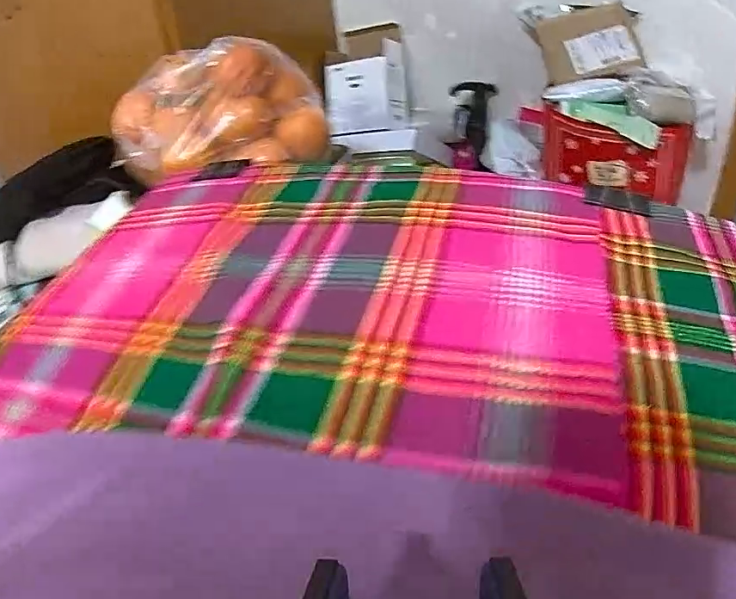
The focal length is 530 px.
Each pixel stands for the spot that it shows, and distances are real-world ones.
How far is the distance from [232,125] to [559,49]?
67.5 cm

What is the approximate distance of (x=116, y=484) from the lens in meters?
0.192

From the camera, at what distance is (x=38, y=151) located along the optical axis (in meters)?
1.083

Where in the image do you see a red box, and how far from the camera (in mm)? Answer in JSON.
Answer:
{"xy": [617, 150], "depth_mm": 874}

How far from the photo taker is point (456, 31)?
3.738 feet

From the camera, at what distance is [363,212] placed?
36.4 centimetres

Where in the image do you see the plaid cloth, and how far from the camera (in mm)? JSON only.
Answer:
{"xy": [421, 312], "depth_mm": 272}

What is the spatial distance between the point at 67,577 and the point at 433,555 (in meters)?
0.144

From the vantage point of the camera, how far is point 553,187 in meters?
0.370

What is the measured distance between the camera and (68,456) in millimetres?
208

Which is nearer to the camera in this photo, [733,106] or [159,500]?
[159,500]

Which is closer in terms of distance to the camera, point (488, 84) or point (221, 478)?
point (221, 478)

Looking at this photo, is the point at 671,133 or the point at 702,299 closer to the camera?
the point at 702,299

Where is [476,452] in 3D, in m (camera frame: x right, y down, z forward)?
(0.043, 0.060, 0.201)

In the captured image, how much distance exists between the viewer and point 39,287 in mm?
624

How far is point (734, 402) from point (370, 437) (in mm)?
173

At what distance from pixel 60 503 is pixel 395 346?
17.3cm

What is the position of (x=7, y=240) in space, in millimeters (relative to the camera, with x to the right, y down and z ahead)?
(-505, -118, 620)

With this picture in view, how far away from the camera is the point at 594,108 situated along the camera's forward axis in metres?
0.876
